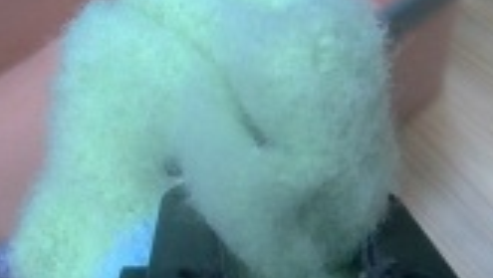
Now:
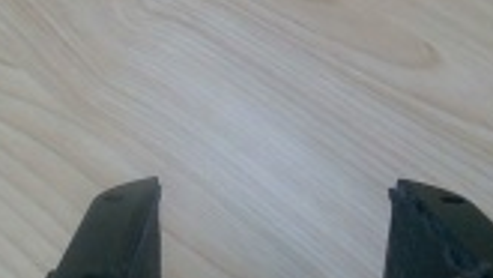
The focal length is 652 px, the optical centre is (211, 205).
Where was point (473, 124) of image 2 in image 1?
out of view
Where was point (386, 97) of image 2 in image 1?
out of view
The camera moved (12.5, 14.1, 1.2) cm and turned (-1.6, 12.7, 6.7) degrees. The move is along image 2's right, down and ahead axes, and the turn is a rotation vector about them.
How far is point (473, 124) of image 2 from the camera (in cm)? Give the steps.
Same point in image 1: out of view, so can't triangulate
Estimated depth ~ 19.9 cm
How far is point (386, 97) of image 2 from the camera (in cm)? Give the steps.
Same point in image 1: out of view, so can't triangulate
Estimated depth ~ 20.7 cm
